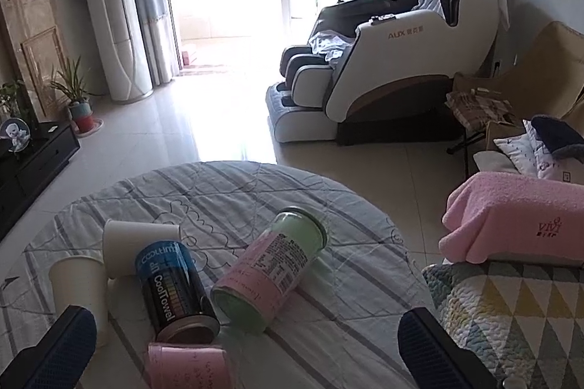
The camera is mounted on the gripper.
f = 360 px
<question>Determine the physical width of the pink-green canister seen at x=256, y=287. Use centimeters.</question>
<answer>6.1 cm</answer>
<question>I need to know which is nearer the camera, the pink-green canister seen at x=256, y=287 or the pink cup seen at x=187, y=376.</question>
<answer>The pink cup.</answer>
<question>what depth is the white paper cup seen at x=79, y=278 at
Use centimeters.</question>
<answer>Depth: 35.5 cm.</answer>
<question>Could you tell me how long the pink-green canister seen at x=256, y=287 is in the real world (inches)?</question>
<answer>Somewhere around 5.8 in.</answer>
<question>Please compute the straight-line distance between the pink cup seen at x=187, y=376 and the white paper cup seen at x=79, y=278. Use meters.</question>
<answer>Roughly 0.166 m.</answer>
